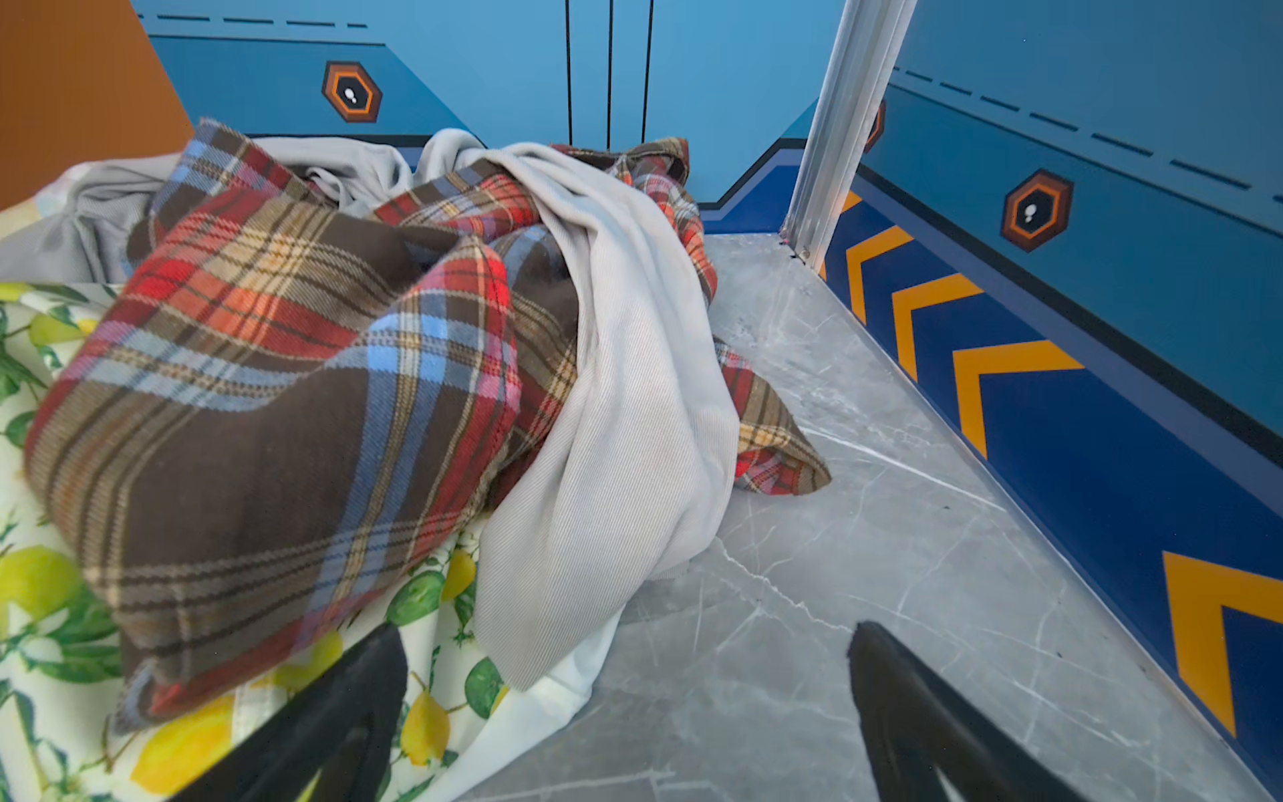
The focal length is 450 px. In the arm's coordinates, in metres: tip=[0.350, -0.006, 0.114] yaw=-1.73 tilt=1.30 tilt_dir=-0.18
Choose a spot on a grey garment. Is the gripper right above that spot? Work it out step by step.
Grey garment: pixel (610, 416)
Where the gripper would land: (609, 761)
Error right in the picture: about -0.003 m
Error up in the picture: about 0.089 m
Picture right, in the arm's axes = (cos(yaw), sin(yaw)) = (cos(-1.73), sin(-1.73)) = (-0.159, -0.987)
Picture up, in the arm's axes = (-sin(yaw), cos(yaw)) = (0.987, -0.159)
Move = error right * picture right + error up * picture up = -0.003 * (-0.159, -0.987) + 0.089 * (0.987, -0.159) = (0.088, -0.011) m
Target = tip + move = (0.350, -0.006) + (0.088, -0.011) = (0.438, -0.017) m
Distance to move = sqrt(0.088^2 + (-0.011)^2) = 0.089 m
Lined up (within 0.02 m)? 0.089 >= 0.02, so no
